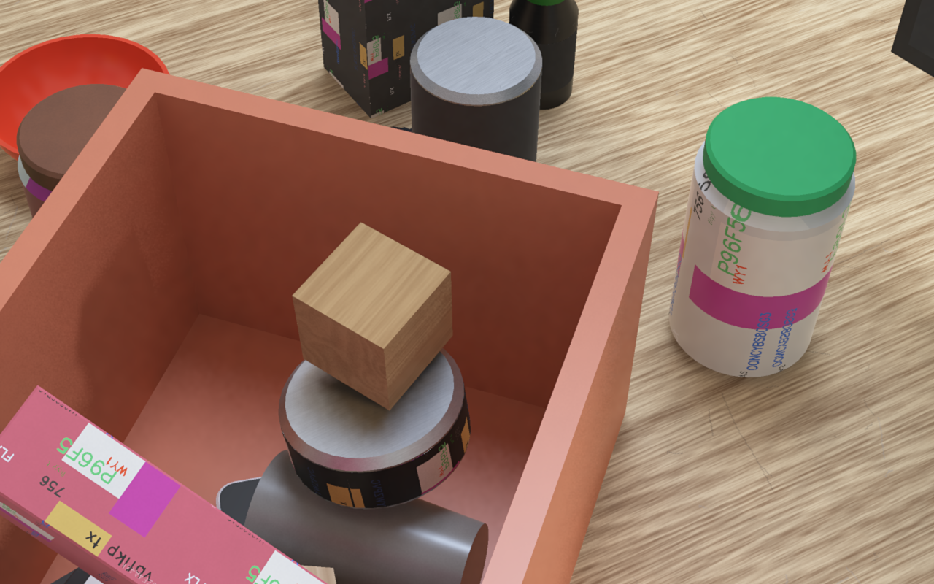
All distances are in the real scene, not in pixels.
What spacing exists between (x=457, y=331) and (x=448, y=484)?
79 millimetres

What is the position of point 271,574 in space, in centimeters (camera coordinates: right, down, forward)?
(-6.6, 9.6, 50.2)

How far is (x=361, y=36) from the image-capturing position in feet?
2.966

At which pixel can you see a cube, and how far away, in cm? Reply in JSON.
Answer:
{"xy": [374, 314], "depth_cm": 62.8}

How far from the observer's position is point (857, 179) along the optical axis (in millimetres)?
918

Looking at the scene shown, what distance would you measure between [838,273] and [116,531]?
51.3 cm

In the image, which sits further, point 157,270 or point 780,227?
point 157,270

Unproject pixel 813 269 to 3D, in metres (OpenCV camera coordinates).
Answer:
(0.176, -0.011, 0.750)

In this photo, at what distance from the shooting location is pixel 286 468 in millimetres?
683

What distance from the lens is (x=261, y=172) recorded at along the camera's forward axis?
0.731 metres

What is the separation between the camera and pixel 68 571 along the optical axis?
28.77 inches

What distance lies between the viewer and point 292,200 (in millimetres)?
739

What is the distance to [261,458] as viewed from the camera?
2.544 feet

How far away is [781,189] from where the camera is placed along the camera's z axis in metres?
0.711

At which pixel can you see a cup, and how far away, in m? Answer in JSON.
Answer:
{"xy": [365, 534], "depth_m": 0.663}

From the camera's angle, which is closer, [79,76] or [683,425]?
[683,425]

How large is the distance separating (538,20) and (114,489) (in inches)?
19.75

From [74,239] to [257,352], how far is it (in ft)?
0.565
